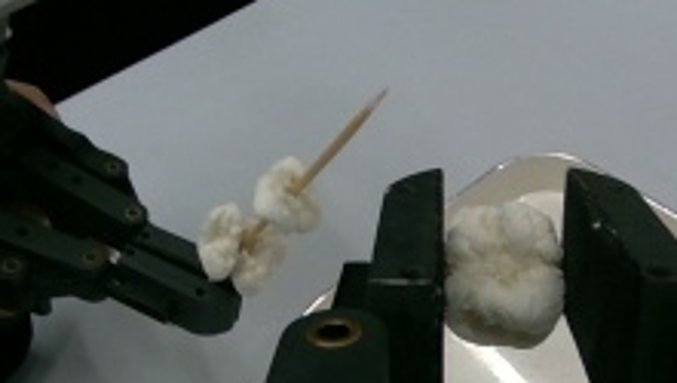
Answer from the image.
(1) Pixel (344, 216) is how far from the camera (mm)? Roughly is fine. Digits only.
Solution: 338
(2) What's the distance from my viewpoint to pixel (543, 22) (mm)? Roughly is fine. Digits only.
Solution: 397
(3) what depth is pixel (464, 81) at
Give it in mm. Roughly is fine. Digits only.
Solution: 383
